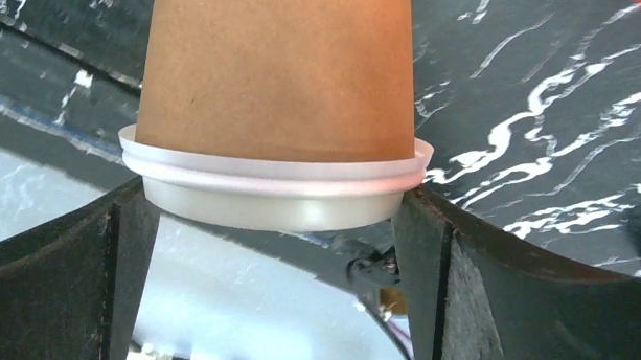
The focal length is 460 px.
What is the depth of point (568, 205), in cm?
35.5
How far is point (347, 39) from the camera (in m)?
0.107
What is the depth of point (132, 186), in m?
0.128
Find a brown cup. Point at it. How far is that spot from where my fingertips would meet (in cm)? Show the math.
Where the fingertips would meet: at (274, 183), depth ≈ 14.9 cm
Brown cup: at (277, 71), depth ≈ 10.2 cm
Forward = object depth - fingertip depth = 10.2 - 14.9 = -4.7 cm
Right of the fingertips ≈ 0.3 cm
Down from the fingertips ≈ -3.1 cm
Straight-line distance = √(forward² + right² + down²) = √((-4.7)² + 0.3² + (-3.1)²) = 5.6 cm
